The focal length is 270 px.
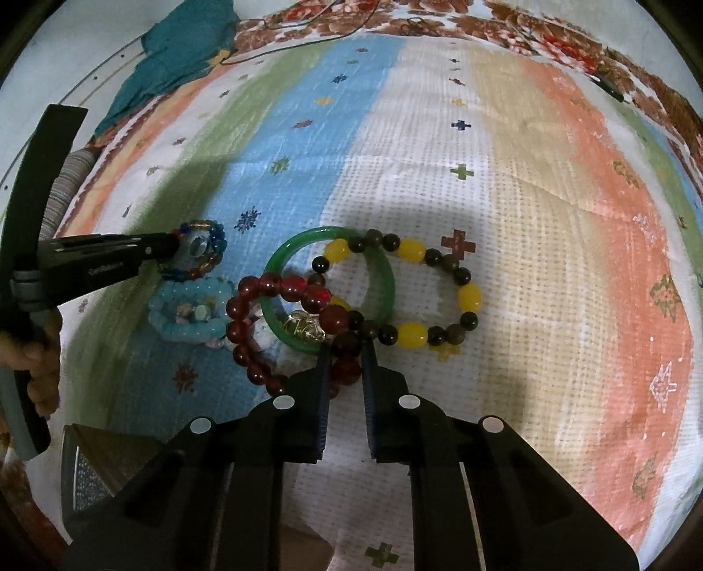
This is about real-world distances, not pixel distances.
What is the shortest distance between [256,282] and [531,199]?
0.18m

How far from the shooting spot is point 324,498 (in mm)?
102

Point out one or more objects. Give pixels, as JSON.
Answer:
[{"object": "dark red bracelet", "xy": [280, 285]}]

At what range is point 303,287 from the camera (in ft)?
0.43

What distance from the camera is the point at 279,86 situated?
276mm

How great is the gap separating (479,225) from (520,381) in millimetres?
91

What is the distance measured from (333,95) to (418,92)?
90mm

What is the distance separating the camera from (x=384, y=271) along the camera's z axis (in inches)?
5.57

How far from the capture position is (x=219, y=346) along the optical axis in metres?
0.14

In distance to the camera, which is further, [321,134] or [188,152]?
[188,152]

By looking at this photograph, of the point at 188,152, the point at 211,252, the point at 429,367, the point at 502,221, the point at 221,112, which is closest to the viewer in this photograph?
the point at 429,367

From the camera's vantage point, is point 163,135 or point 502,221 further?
point 163,135

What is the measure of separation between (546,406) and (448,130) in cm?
20.7

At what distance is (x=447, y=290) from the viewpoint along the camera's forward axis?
134 millimetres

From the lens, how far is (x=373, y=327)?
0.406 feet

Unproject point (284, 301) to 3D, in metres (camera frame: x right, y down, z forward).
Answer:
(-0.037, 0.008, 0.147)

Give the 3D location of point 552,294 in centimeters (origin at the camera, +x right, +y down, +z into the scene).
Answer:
(11.3, 0.4, 12.1)

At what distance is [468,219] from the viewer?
0.485ft
